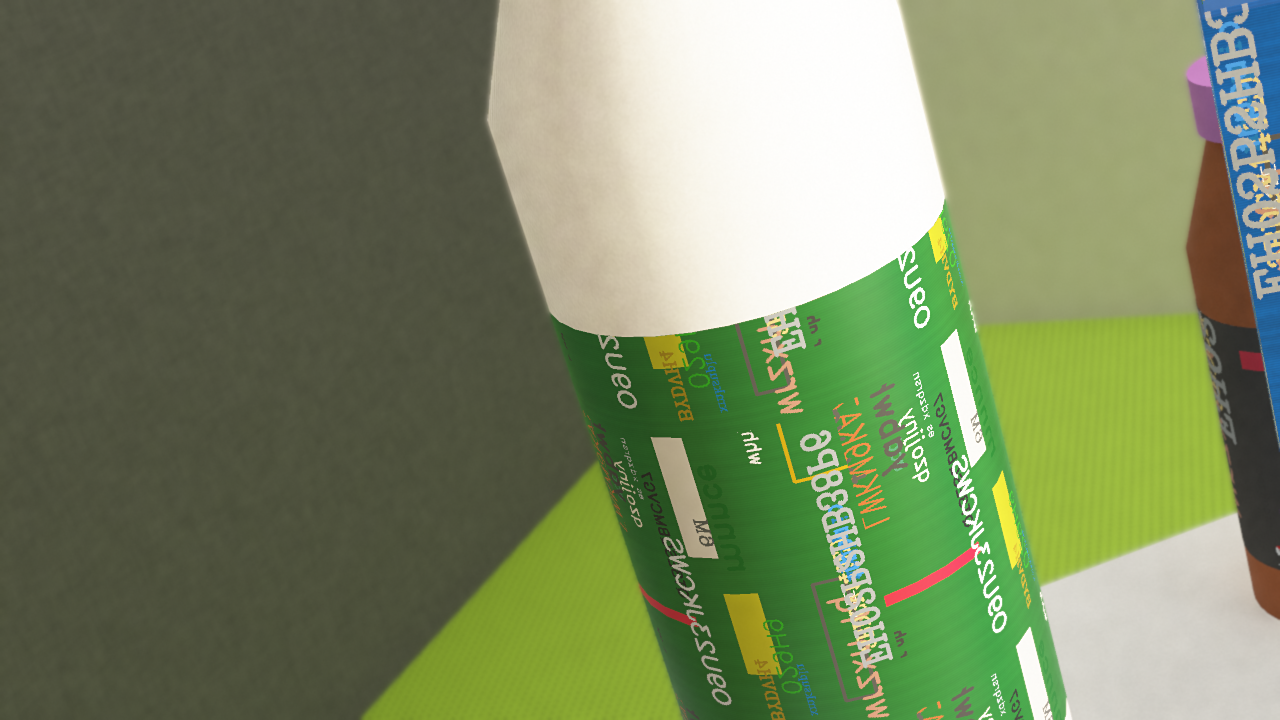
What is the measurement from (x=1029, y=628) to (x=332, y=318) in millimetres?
3099

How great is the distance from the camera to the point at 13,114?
113.91 inches

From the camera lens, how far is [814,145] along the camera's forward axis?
35.1cm

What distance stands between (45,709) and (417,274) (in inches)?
41.90

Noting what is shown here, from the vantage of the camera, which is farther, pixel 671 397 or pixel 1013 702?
pixel 1013 702

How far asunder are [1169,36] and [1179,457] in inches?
30.13

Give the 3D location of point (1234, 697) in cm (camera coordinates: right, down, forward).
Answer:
(13.4, 7.6, 47.8)

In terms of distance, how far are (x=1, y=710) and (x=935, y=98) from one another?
205.4 centimetres

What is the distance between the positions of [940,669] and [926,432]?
4.6 cm

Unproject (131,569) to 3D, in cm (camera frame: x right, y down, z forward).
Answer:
(-72.9, 30.0, 304.4)

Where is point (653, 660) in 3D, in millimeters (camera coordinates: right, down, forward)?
(21, 477, 3371)

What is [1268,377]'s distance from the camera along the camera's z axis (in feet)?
1.143

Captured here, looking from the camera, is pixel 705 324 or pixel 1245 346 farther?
pixel 1245 346

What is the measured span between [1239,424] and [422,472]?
3199 mm

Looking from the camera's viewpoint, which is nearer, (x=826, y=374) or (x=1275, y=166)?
(x=1275, y=166)

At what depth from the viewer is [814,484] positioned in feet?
1.215

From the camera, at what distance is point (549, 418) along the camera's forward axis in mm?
3971

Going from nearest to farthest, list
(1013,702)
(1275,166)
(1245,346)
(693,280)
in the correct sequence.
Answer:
1. (1275,166)
2. (693,280)
3. (1013,702)
4. (1245,346)

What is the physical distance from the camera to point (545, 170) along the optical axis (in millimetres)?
360

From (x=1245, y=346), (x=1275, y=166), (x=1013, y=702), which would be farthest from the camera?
(x=1245, y=346)

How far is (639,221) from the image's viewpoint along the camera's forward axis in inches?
13.95

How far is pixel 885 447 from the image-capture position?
371mm

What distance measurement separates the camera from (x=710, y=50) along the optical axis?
345 mm
